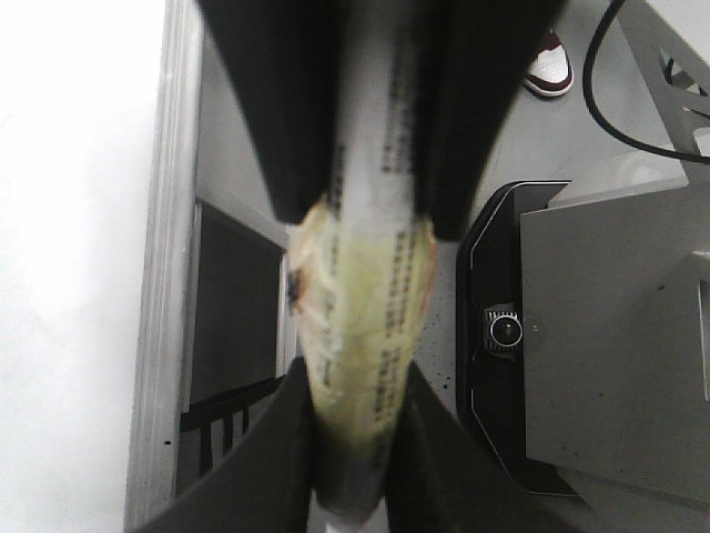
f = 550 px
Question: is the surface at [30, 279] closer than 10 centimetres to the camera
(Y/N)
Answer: N.

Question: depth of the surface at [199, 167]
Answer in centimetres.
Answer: I'd say 26.2 centimetres.

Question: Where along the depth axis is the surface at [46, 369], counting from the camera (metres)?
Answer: Approximately 0.211 metres.

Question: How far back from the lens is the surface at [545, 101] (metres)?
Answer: Estimated at 1.101 metres.

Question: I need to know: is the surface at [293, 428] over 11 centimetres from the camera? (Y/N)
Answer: N.

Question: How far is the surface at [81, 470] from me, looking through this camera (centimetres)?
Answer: Depth: 21.6 centimetres.

